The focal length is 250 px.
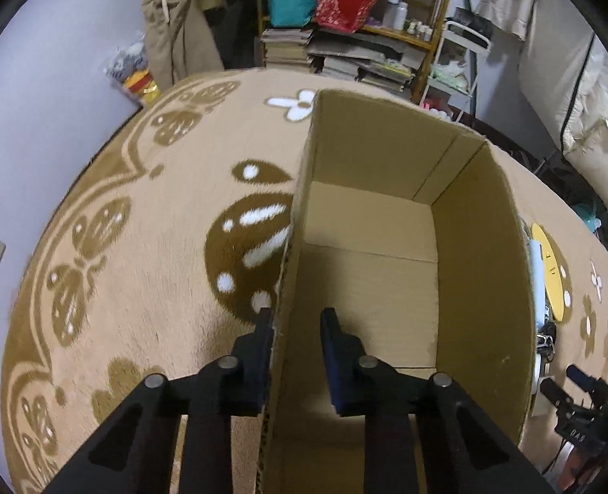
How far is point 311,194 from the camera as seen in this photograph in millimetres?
231

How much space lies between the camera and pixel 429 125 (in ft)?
0.489

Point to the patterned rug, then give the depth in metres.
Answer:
(141,231), 0.214 metres

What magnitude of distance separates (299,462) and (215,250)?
0.634ft

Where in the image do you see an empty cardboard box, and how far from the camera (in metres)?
(480, 271), 0.147 metres

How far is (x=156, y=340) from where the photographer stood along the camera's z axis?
17.3cm

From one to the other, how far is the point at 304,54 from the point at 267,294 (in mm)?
983

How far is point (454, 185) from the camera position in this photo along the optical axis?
0.194m

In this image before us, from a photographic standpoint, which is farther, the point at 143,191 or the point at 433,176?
the point at 143,191

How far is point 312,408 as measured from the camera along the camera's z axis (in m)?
0.159

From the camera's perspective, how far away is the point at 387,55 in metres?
0.742

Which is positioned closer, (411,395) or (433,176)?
(411,395)

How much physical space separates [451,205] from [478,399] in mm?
166

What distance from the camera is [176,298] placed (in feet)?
0.618

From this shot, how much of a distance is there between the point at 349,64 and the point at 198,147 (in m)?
0.861

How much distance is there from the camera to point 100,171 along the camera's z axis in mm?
265

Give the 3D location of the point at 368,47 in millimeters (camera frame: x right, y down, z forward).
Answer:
(265, -808, 730)

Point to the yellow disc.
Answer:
(552, 271)

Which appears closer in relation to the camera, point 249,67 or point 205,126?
point 205,126

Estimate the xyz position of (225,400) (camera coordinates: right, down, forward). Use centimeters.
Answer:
(-2.4, 4.6, 6.1)
